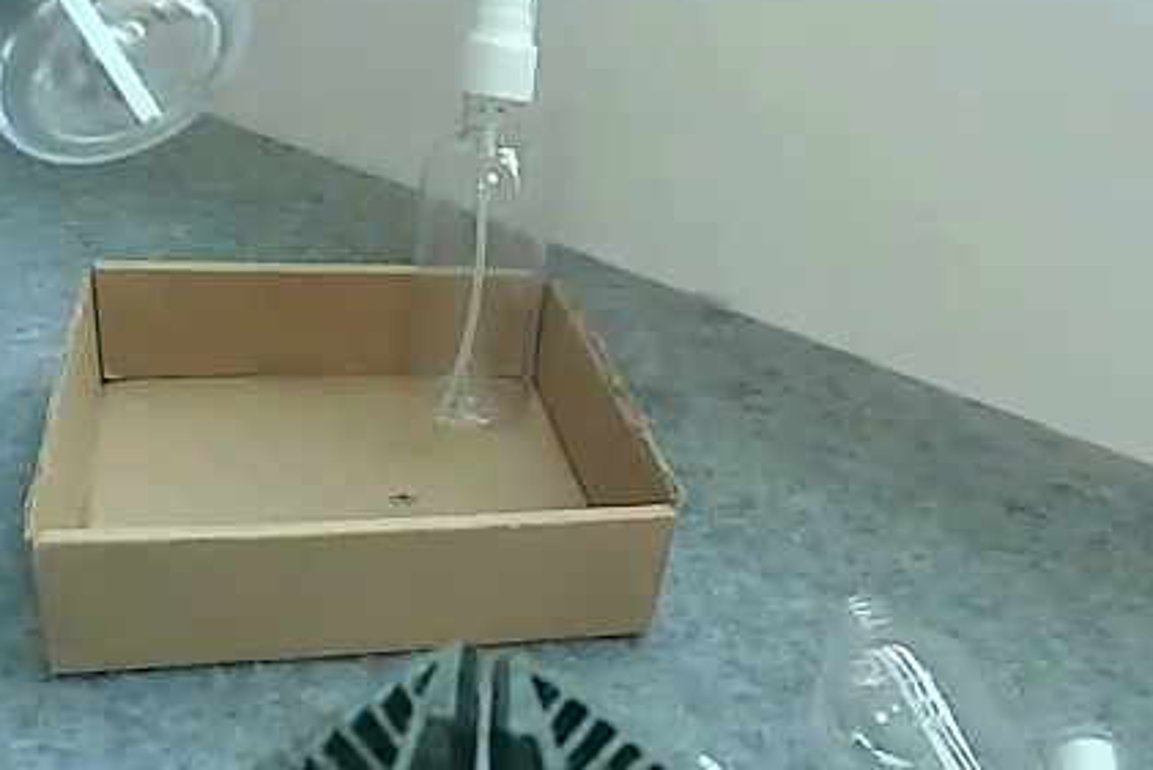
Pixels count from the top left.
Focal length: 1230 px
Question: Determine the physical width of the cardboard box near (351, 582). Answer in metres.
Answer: About 0.156 m.

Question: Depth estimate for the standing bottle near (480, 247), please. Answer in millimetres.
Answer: About 376 mm.

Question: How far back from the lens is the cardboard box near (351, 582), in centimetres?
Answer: About 29.4 cm.

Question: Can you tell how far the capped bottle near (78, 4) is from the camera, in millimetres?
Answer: About 153 mm.

